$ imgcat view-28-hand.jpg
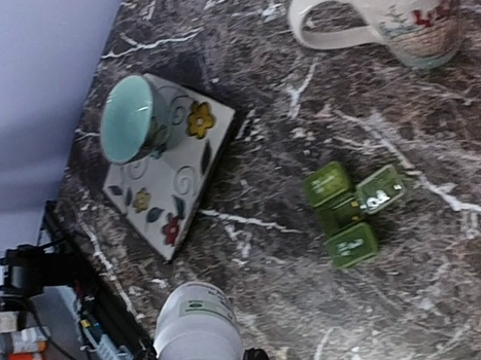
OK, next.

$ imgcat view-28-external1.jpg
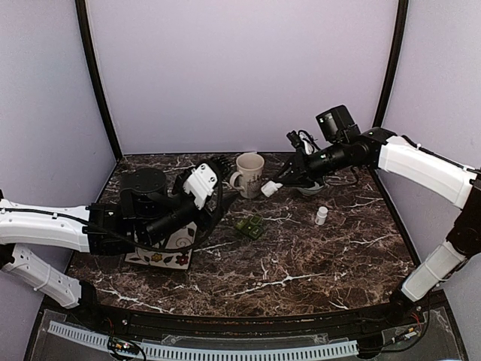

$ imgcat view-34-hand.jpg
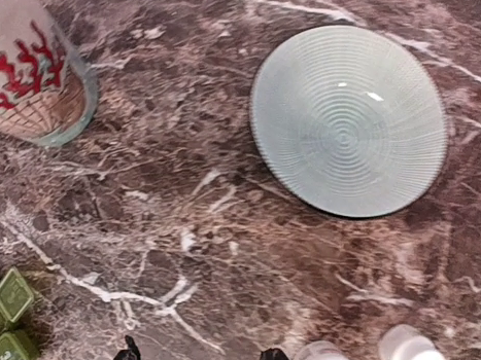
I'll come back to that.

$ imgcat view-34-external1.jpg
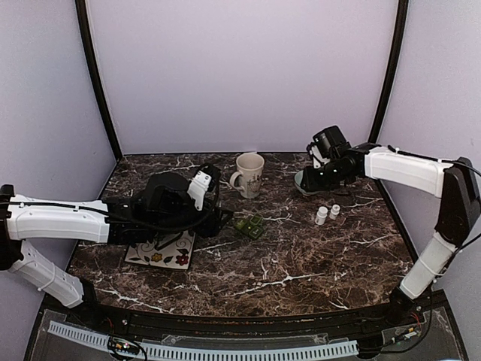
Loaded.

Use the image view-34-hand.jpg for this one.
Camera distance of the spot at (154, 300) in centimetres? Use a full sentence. The spot at (154, 300) appears at a camera distance of 22.0 cm.
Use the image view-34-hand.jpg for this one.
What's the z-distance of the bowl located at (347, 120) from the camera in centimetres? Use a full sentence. The estimated depth of the bowl located at (347, 120) from the camera is 22.4 cm.
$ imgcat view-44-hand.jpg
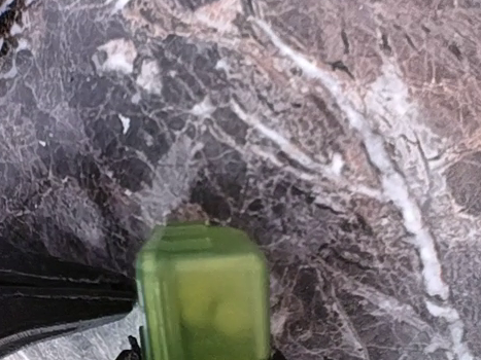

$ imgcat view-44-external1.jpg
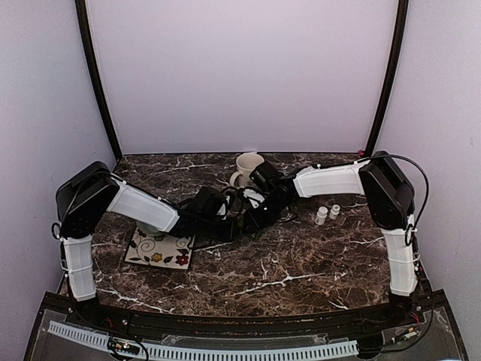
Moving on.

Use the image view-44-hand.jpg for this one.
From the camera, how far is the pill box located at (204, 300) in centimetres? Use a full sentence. The camera depth at the pill box located at (204, 300) is 6.2 cm.
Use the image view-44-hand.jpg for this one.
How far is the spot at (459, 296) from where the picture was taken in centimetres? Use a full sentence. The spot at (459, 296) lies at roughly 8.3 cm from the camera.
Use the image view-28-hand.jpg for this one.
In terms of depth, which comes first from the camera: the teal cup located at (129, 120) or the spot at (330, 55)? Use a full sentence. The nearer to the camera, of the teal cup located at (129, 120) and the spot at (330, 55), is the spot at (330, 55).
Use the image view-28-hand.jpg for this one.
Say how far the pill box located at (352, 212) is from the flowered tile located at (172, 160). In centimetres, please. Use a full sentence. The distance from the pill box located at (352, 212) to the flowered tile located at (172, 160) is 24.7 cm.
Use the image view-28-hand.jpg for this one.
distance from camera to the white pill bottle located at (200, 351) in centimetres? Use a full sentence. The estimated depth of the white pill bottle located at (200, 351) from the camera is 8.7 cm.
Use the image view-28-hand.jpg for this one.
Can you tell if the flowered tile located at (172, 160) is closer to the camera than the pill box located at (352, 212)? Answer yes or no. No.
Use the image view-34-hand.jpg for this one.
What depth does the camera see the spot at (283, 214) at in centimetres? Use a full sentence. The distance from the camera to the spot at (283, 214) comes out to 22.8 cm.
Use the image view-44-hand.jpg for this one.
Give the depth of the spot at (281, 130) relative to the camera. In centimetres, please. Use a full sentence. The depth of the spot at (281, 130) is 9.3 cm.
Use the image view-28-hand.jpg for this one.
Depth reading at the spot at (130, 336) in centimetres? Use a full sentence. The z-distance from the camera to the spot at (130, 336) is 47.7 cm.
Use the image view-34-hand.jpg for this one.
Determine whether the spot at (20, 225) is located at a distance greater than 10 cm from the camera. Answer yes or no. Yes.
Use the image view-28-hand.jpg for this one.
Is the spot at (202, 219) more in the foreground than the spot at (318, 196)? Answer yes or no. No.
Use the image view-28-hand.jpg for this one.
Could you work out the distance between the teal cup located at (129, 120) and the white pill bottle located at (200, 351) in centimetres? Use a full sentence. Taking depth into account, the teal cup located at (129, 120) and the white pill bottle located at (200, 351) are 40.8 cm apart.
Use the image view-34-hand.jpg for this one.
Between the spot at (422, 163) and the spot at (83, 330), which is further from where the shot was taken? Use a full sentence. Comparing the spot at (83, 330) with the spot at (422, 163), the object at greater depth is the spot at (83, 330).
